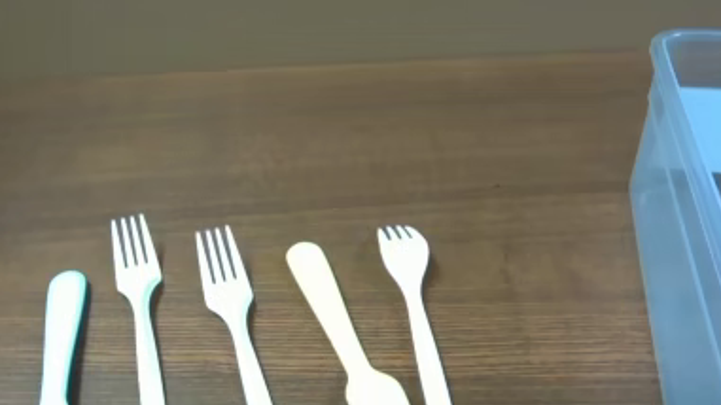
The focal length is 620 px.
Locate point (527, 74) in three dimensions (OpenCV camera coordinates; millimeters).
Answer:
(147, -114, 578)

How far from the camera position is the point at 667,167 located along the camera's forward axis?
0.313 m

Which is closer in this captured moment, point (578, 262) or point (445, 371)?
point (445, 371)

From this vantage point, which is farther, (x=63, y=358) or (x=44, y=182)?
(x=44, y=182)

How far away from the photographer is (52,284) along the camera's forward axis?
1.133ft

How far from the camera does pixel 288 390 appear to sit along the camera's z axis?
29.1cm

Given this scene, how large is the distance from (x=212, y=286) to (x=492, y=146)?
24.1cm

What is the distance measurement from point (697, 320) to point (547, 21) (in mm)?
411

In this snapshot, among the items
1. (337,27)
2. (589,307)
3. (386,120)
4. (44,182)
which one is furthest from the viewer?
(337,27)

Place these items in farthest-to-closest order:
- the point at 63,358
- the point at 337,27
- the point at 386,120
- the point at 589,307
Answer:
the point at 337,27
the point at 386,120
the point at 589,307
the point at 63,358

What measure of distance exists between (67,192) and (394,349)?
27.6cm

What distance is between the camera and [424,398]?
28.9 centimetres

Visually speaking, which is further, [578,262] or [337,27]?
[337,27]

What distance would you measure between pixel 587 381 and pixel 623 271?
88mm

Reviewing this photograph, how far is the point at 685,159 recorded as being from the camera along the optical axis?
0.913 feet

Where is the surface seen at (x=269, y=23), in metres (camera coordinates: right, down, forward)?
(-0.088, -0.170, 0.586)

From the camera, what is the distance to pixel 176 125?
513 millimetres

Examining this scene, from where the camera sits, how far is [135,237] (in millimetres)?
388

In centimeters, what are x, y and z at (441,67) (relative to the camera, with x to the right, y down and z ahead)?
(7.4, -12.6, 59.5)

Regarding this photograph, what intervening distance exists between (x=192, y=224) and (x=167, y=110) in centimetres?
17.8

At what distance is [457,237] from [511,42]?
0.966ft

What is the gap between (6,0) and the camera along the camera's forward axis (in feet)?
1.837

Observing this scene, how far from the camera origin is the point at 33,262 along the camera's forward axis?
1.213 feet
